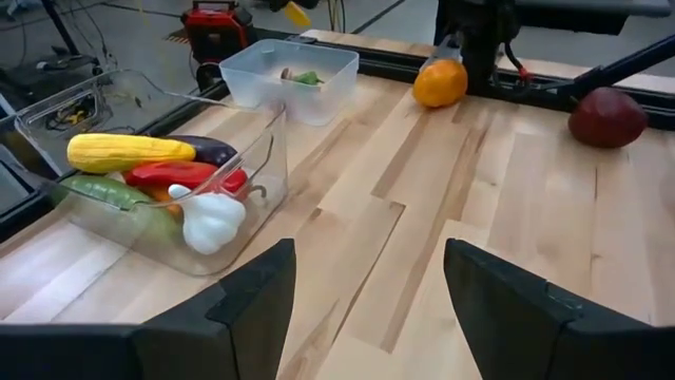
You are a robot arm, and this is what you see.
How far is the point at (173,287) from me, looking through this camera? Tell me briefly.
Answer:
The depth of the point at (173,287) is 309 mm.
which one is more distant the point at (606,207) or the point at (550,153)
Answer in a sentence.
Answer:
Out of the point at (606,207) and the point at (550,153), the one further from the camera is the point at (550,153).
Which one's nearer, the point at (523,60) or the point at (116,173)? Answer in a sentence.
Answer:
Looking at the point at (523,60) and the point at (116,173), what sits nearer the lens is the point at (116,173).
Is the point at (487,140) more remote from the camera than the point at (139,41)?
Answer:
No
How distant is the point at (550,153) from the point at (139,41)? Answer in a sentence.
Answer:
The distance from the point at (139,41) to the point at (550,153) is 3995 mm.
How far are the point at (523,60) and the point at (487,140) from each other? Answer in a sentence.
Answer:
Taking depth into account, the point at (523,60) and the point at (487,140) are 288 mm apart.
